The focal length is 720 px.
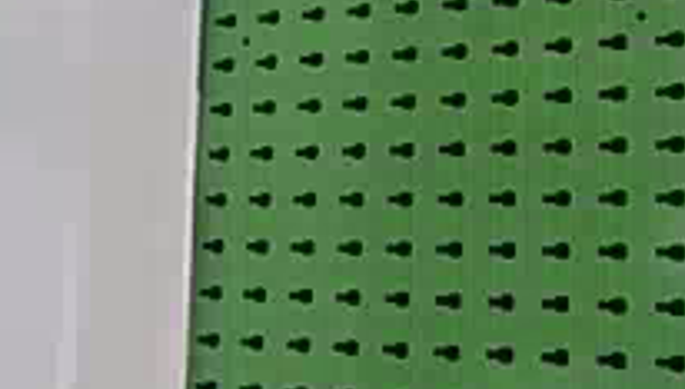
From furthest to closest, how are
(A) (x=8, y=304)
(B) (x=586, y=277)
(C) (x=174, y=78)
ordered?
(C) (x=174, y=78) > (B) (x=586, y=277) > (A) (x=8, y=304)

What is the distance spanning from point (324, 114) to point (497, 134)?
0.603 feet

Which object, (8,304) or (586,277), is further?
(586,277)

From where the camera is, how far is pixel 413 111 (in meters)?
0.762

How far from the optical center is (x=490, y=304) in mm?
705

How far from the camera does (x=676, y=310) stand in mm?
672

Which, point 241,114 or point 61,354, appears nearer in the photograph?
point 61,354

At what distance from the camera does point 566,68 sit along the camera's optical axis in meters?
0.732

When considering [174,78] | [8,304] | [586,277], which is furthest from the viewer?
[174,78]

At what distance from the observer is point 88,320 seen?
60.6 centimetres

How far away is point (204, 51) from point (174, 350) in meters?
0.339

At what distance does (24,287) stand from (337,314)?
1.045 feet

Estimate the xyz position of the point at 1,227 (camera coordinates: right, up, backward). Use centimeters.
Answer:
(-24.8, -2.4, -51.1)

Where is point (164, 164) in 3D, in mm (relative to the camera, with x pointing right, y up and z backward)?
(-187, 30, -752)

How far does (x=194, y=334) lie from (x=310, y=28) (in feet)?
1.181

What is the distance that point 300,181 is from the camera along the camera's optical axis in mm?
778

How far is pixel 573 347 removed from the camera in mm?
678

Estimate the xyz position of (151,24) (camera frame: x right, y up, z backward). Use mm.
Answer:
(-192, 169, -728)

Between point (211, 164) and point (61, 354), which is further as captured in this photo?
point (211, 164)

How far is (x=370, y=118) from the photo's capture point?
772mm

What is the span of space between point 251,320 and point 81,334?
207 millimetres

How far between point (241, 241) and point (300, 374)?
158 millimetres

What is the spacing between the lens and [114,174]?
65.5cm
